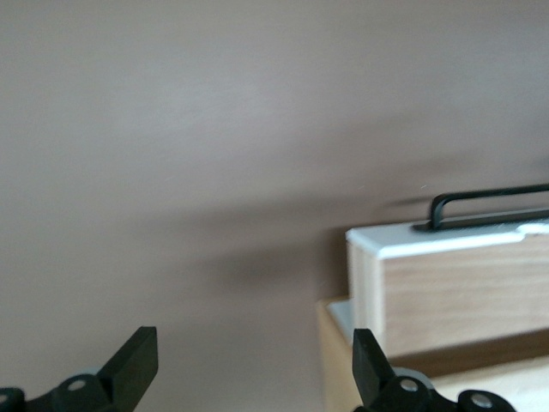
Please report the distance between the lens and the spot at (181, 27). I'd say 39.1 cm.
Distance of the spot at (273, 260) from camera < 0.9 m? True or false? true
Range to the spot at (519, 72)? It's roughly 46.7 cm from the lens.
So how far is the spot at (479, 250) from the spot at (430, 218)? Looks like 9.2 cm.
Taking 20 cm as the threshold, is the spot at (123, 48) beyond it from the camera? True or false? true
